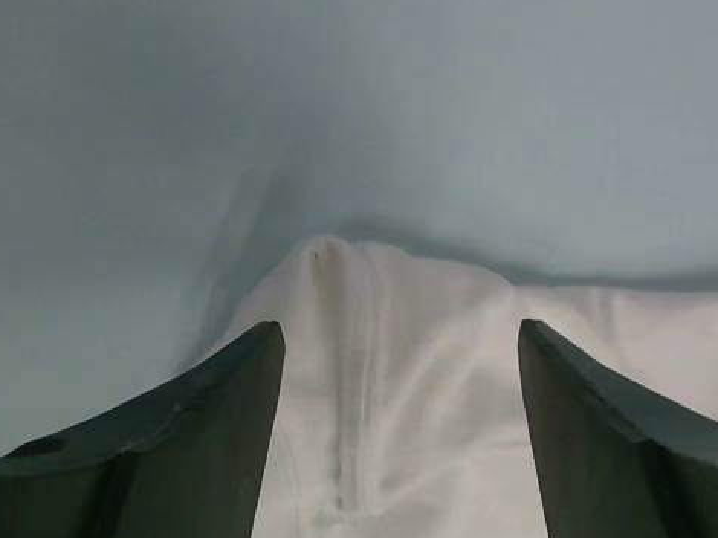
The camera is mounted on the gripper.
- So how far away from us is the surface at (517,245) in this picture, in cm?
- 19.8 cm
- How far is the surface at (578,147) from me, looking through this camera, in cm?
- 19.5 cm
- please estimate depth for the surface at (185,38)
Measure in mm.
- 141 mm
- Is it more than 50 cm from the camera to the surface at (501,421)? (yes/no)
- no
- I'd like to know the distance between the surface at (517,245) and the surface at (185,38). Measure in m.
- 0.119 m
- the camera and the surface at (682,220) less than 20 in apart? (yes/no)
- yes
